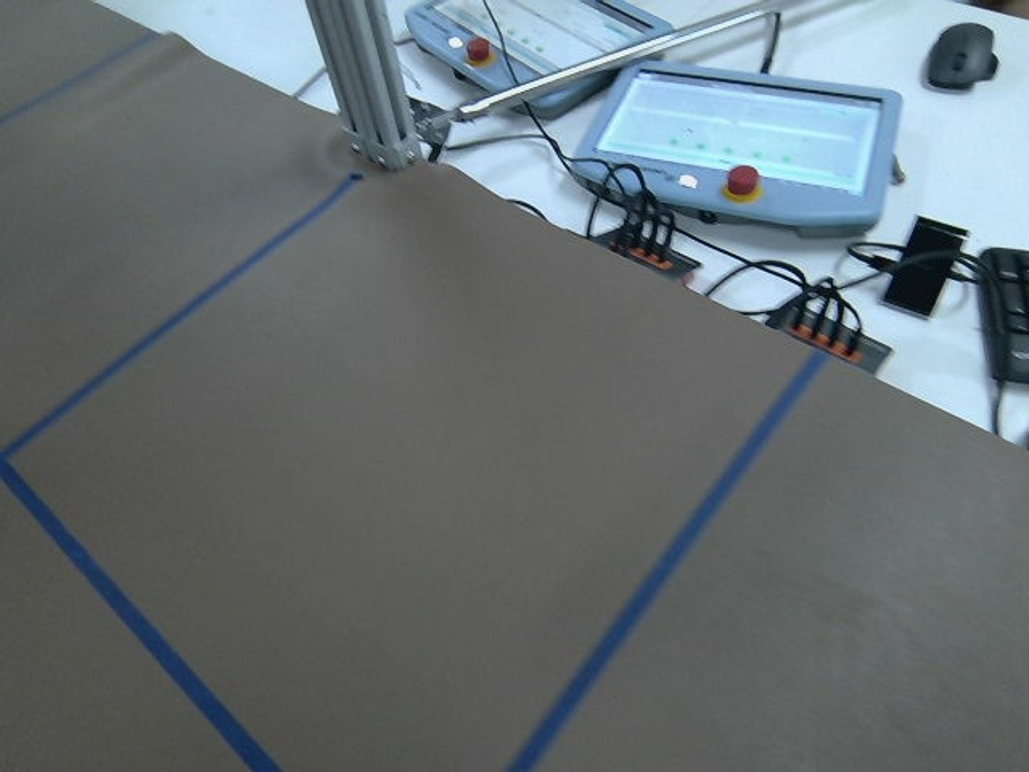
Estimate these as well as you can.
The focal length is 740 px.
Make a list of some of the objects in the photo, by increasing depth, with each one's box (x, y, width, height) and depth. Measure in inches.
- aluminum profile post: [307, 0, 114, 169]; 21.9 in
- black smartphone: [883, 217, 85, 100]; 27.1 in
- gray teach pendant tablet: [576, 61, 324, 175]; 29.3 in
- black computer mouse: [926, 23, 72, 67]; 32.6 in
- gray teach pendant tablet: [405, 0, 267, 117]; 37.1 in

